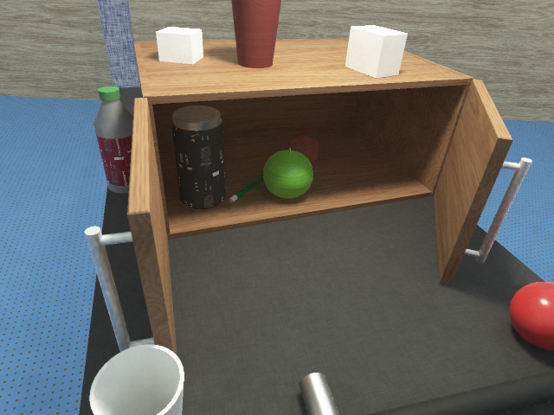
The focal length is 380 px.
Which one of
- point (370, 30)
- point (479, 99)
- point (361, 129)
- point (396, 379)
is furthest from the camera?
point (361, 129)

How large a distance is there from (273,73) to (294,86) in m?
0.060

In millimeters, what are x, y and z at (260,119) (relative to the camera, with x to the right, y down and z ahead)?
(-35, -191, 830)

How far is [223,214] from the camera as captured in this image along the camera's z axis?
598mm

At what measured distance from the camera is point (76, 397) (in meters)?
1.141

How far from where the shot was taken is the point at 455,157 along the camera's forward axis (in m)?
0.572

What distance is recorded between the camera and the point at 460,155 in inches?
21.31

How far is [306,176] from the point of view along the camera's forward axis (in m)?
0.609

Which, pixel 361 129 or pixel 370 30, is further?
pixel 361 129

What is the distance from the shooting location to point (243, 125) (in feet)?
2.706

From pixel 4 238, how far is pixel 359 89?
5.980ft

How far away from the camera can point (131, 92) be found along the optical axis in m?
1.086

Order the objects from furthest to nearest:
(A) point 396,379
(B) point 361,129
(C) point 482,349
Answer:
(B) point 361,129, (C) point 482,349, (A) point 396,379

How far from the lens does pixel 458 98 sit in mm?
600

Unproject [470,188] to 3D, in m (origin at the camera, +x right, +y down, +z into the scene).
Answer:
(0.230, -0.022, 0.453)

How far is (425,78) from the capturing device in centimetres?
56.3

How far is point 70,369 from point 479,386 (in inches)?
48.82

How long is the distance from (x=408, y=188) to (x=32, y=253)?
162.3 centimetres

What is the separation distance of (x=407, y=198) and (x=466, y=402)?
38.6cm

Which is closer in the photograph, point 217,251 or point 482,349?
point 482,349

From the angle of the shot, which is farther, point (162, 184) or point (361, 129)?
point (361, 129)

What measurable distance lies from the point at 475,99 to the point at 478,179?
0.518 feet

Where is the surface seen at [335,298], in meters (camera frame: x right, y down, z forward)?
(0.073, 0.114, 0.477)
